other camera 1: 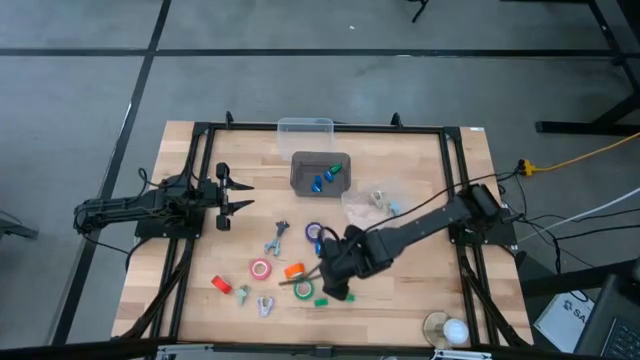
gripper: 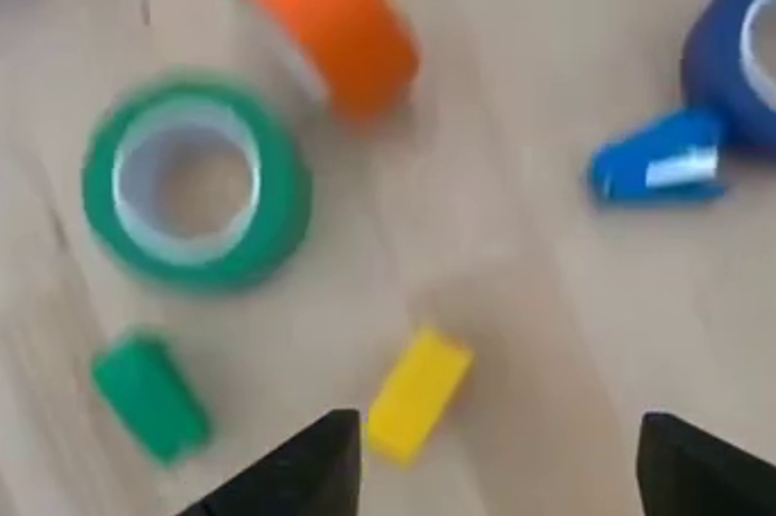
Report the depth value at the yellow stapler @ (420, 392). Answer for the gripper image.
Approx. 0.21m
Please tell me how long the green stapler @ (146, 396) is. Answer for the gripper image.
Approx. 0.04m
